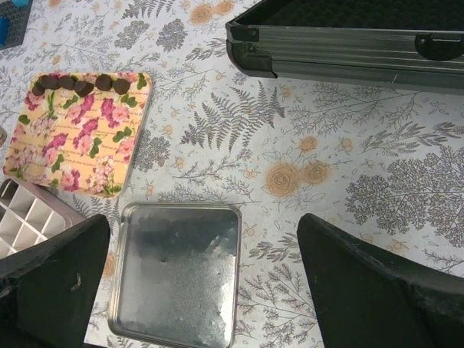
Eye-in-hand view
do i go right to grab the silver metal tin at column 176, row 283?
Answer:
no
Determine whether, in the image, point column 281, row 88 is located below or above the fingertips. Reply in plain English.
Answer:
In the image, point column 281, row 88 is above the fingertips.
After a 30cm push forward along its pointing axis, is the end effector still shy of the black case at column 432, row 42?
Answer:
no
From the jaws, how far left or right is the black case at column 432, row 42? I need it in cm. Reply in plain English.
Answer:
Estimate: 15.5cm right.
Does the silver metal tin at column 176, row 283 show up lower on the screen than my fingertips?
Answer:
Yes.
